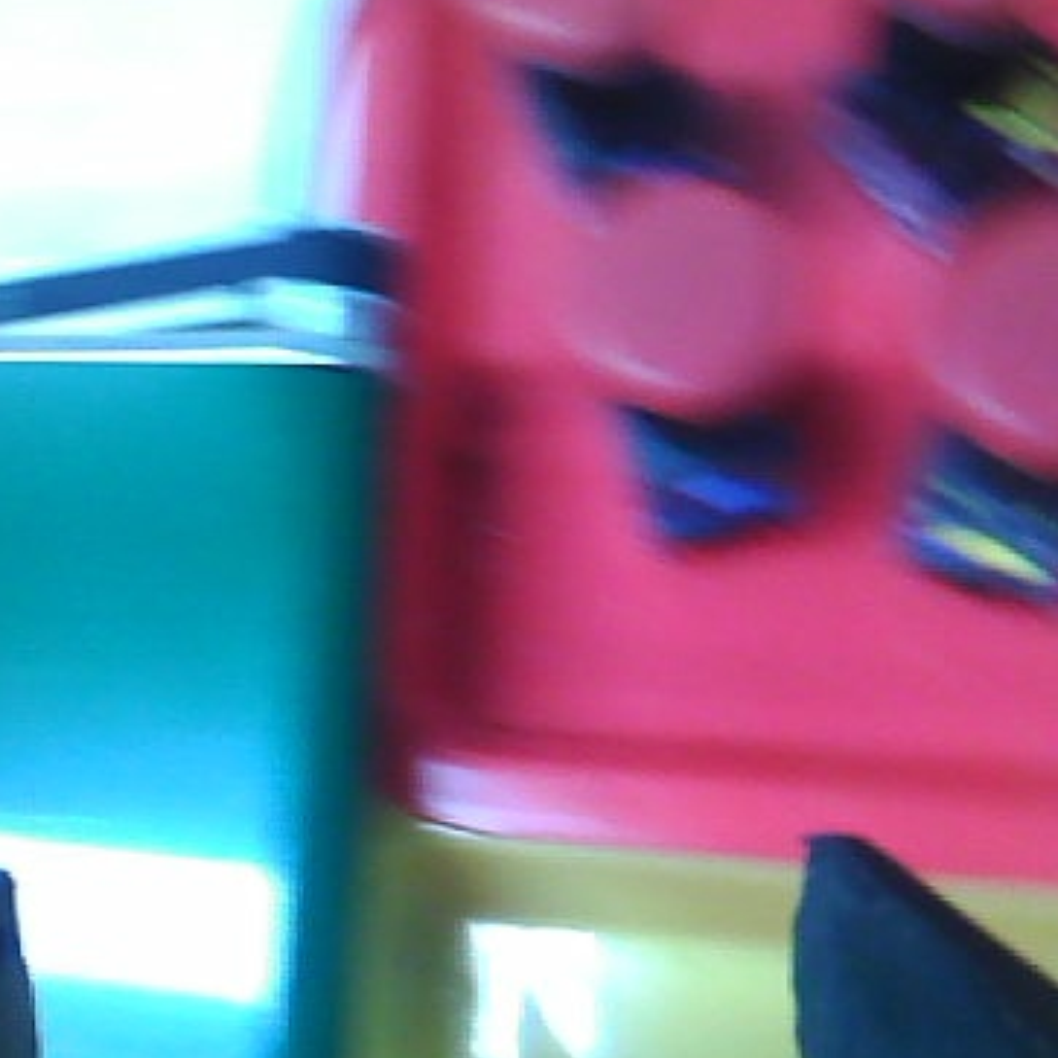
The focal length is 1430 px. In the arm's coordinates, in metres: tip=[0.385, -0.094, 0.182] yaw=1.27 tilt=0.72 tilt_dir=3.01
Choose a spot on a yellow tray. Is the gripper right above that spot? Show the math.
Yellow tray: pixel (645, 963)
Where the gripper would land: (562, 1040)
Offset right in the image ≈ 0.017 m
Offset up in the image ≈ 0.014 m
Image right, in the arm's axes = (cos(yaw), sin(yaw)) = (cos(1.27), sin(1.27)) = (0.296, 0.955)
Image up, in the arm's axes = (-sin(yaw), cos(yaw)) = (-0.955, 0.296)
Move = offset right × image right + offset up × image up = 0.017 × (0.296, 0.955) + 0.014 × (-0.955, 0.296) = (-0.008, 0.020) m
Target = tip + move = (0.385, -0.094) + (-0.008, 0.020) = (0.377, -0.074) m
Length of the move = √((-0.008)² + 0.020²) = 0.022 m
Lined up (within 0.02 m)? 0.022 ≥ 0.02, so no
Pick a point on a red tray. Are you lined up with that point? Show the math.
Red tray: pixel (593, 686)
Where the gripper would land: (562, 1040)
Offset right in the image ≈ 0.011 m
Offset up in the image ≈ 0.066 m
Image right, in the arm's axes = (cos(yaw), sin(yaw)) = (cos(1.27), sin(1.27)) = (0.296, 0.955)
Image up, in the arm's axes = (-sin(yaw), cos(yaw)) = (-0.955, 0.296)
Move = offset right × image right + offset up × image up = 0.011 × (0.296, 0.955) + 0.066 × (-0.955, 0.296) = (-0.060, 0.030) m
Target = tip + move = (0.385, -0.094) + (-0.060, 0.030) = (0.325, -0.064) m
Length of the move = √((-0.060)² + 0.030²) = 0.067 m
Lined up (within 0.02 m)? 0.067 ≥ 0.02, so no
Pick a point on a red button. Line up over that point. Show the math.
Red button: pixel (1053, 359)
Where the gripper would land: (562, 1040)
Offset right in the image ≈ 0.080 m
Offset up in the image ≈ 0.089 m
Image right, in the arm's axes = (cos(yaw), sin(yaw)) = (cos(1.27), sin(1.27)) = (0.296, 0.955)
Image up, in the arm's axes = (-sin(yaw), cos(yaw)) = (-0.955, 0.296)
Move = offset right × image right + offset up × image up = 0.080 × (0.296, 0.955) + 0.089 × (-0.955, 0.296) = (-0.061, 0.103) m
Target = tip + move = (0.385, -0.094) + (-0.061, 0.103) = (0.324, 0.009) m
Length of the move = √((-0.061)² + 0.103²) = 0.120 m
Lined up to begin with (within 0.02 m)? 0.120 ≥ 0.02, so no
